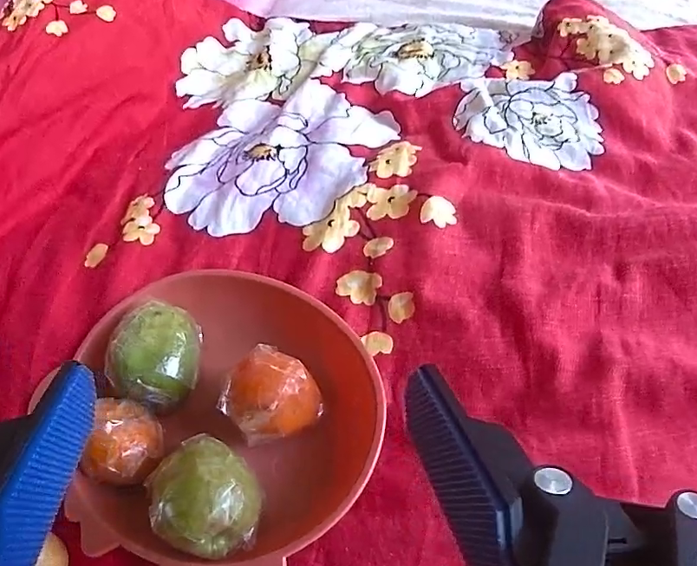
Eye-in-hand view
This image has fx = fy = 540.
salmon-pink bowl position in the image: (360,413)
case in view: nope
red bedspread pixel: (646,274)
